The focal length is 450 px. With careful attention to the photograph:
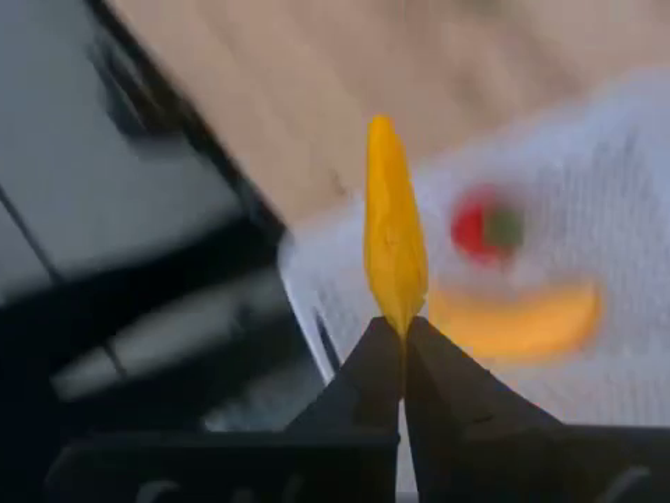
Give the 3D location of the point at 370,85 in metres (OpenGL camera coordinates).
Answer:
(0.022, 0.101, -0.276)

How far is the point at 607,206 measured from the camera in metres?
0.23

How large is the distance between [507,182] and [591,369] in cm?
11.6

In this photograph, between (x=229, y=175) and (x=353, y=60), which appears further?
(x=229, y=175)

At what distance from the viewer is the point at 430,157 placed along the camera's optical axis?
0.27 metres

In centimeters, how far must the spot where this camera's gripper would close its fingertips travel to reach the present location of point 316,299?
14.6

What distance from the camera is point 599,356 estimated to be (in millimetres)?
244

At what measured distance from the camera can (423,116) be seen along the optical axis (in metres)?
0.26

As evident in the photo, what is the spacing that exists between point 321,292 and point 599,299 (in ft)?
0.49

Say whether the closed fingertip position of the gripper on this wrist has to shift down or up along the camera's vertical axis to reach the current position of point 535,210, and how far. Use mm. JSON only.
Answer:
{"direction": "up", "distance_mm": 42}

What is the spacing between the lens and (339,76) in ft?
0.94

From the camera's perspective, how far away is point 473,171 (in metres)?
0.26

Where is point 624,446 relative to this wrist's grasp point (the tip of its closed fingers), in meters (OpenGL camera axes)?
(0.006, 0.004, 0.075)

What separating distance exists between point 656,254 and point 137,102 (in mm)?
336

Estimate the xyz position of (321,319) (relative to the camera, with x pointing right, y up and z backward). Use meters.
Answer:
(-0.007, -0.038, -0.254)

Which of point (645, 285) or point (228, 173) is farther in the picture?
point (228, 173)

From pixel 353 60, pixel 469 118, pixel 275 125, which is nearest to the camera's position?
pixel 469 118

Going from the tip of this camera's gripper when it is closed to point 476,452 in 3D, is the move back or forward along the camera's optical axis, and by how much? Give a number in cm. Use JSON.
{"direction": "back", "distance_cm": 5.4}

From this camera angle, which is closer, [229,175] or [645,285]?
[645,285]

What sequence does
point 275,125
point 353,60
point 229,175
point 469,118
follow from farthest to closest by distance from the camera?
point 229,175 → point 275,125 → point 353,60 → point 469,118

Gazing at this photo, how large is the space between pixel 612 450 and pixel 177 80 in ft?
1.26

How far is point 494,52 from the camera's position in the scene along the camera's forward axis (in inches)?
9.27

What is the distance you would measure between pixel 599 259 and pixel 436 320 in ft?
0.31

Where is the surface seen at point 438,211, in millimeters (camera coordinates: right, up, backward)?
(63, 24, -270)

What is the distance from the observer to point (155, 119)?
32.4 cm

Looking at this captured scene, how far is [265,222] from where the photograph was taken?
34.8 centimetres
